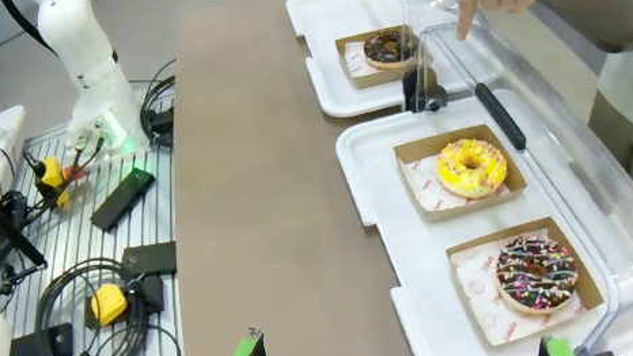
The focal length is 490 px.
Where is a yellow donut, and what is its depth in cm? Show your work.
Location: (470, 167)
Edges: (438, 168), (505, 168)
Size in pixels = 505 - 438 = 67 px
Real size: about 9.0 cm
Depth = focal length * real size / size in pixels = 490 * 9.0 / 67 = 65.8 cm
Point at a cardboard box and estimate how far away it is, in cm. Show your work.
Location: (438, 203)
Edges: (408, 186), (511, 157)
Size in pixels = sqrt((511 - 408)^2 + (186 - 157)^2) = 107 px
Real size: about 14.5 cm
Depth = focal length * real size / size in pixels = 490 * 14.5 / 107 = 66.4 cm
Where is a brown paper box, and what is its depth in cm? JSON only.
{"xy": [413, 151], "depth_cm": 68.3}
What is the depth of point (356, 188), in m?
0.644
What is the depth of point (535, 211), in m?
0.617
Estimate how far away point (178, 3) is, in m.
2.908
